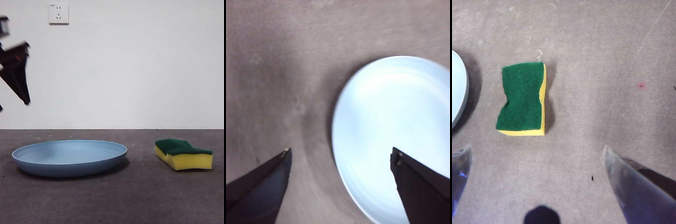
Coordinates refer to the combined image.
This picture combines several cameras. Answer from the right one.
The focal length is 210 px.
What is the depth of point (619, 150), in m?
0.256
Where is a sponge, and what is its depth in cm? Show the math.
Location: (522, 99)
Edges: (520, 135), (522, 62)
Size in the image = sqrt((522 - 520)^2 + (135 - 62)^2) = 73 px
Physical size ≈ 10.3 cm
Distance from the camera = focal length * physical size / size in the image = 210 * 10.3 / 73 = 29.6 cm
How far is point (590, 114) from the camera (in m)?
0.282
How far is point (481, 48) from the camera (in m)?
0.388
